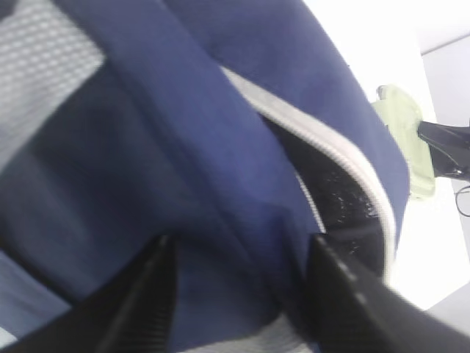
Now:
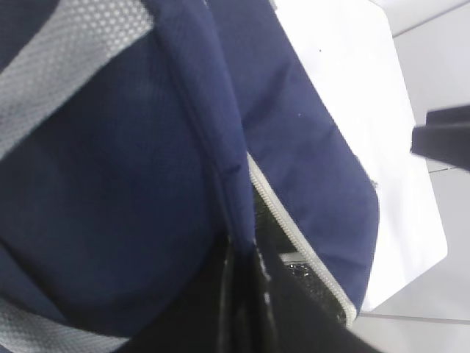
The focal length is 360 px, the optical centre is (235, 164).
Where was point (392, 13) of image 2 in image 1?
[419, 32]
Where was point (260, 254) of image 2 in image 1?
on the gripper
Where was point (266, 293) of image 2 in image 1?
on the gripper
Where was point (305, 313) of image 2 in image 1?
on the gripper
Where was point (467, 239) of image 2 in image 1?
out of view
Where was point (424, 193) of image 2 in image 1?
[448, 215]
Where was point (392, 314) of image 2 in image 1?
hidden
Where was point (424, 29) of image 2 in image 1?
[451, 48]
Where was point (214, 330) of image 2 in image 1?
on the gripper
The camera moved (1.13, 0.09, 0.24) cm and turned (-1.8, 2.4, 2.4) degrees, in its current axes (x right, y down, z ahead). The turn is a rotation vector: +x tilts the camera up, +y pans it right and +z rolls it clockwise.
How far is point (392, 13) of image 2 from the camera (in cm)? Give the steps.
In image 1: (419, 32)
Lens distortion: small
Corrected for the turn = (419, 32) rotated by (1.8, -2.4, -2.4) degrees = (397, 15)
Parallax in x = 397 - 392 = 5 px, too small to triangulate
Depth by eye ≈ 79.4 cm
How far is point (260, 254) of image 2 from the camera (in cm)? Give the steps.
In image 1: it moves with the camera, so can't triangulate
Depth by eye ≈ 10.3 cm
